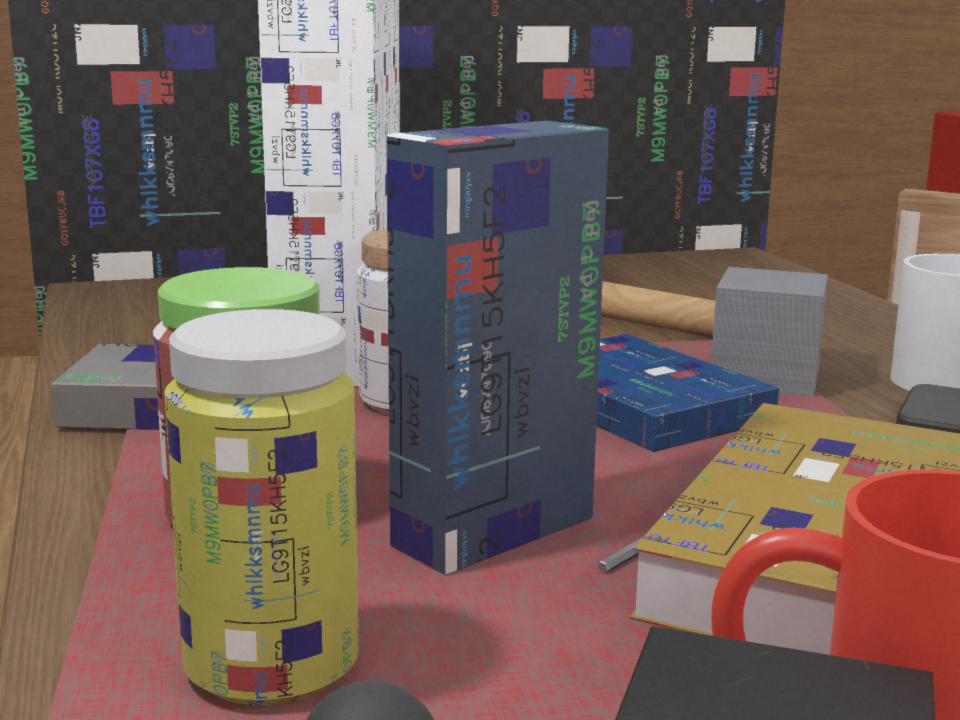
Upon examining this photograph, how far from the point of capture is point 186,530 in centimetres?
40.9

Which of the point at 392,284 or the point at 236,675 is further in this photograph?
the point at 392,284

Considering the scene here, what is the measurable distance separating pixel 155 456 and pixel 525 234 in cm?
25.4

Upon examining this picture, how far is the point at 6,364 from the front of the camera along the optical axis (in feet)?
12.511

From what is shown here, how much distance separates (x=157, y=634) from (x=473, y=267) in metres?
0.185

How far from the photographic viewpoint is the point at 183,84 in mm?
1008

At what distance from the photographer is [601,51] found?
1.102 meters

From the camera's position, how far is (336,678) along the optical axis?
1.407 feet

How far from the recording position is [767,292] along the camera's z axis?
743 mm

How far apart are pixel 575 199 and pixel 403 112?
575 millimetres

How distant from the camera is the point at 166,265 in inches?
41.14

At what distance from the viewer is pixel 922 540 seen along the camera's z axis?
39.9cm

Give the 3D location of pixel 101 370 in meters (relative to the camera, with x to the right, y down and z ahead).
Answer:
(-0.213, 0.006, 0.700)

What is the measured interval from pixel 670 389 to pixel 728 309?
8.6 cm

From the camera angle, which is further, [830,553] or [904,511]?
[904,511]

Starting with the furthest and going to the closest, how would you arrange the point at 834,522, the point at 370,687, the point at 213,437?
1. the point at 834,522
2. the point at 213,437
3. the point at 370,687

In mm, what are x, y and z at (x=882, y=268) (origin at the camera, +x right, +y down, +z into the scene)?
(1413, -321, 4367)

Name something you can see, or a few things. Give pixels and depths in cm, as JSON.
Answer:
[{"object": "box", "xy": [493, 335], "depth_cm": 50.6}, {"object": "mug", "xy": [876, 576], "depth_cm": 34.9}]
